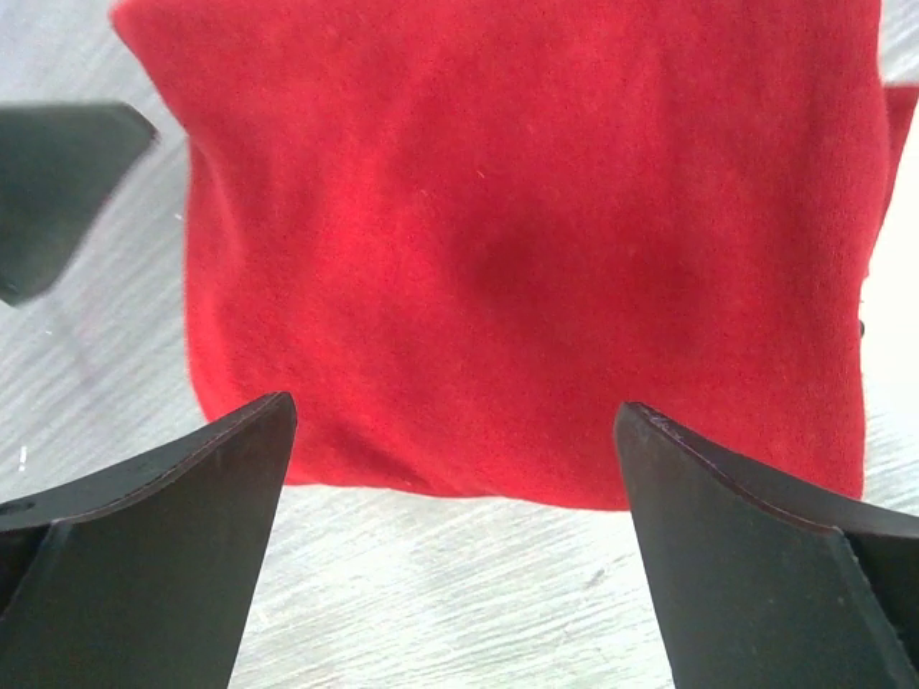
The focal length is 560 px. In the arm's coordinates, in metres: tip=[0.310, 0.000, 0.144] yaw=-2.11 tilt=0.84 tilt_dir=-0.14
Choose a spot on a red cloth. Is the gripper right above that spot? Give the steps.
Red cloth: at (483, 223)
Where the gripper would land: (508, 381)
Offset right in the image ~ -0.008 m
Offset up in the image ~ 0.054 m
Image right, in the arm's axes = (cos(yaw), sin(yaw)) = (cos(-2.11), sin(-2.11)) = (-0.513, -0.858)
Image up, in the arm's axes = (-sin(yaw), cos(yaw)) = (0.858, -0.513)
Move = offset right * image right + offset up * image up = -0.008 * (-0.513, -0.858) + 0.054 * (0.858, -0.513) = (0.050, -0.021) m
New position = tip + move = (0.310, 0.000) + (0.050, -0.021) = (0.360, -0.021) m
Length of the move = sqrt(0.050**2 + (-0.021)**2) = 0.054 m
Lined up (within 0.02 m)? 0.054 >= 0.02, so no
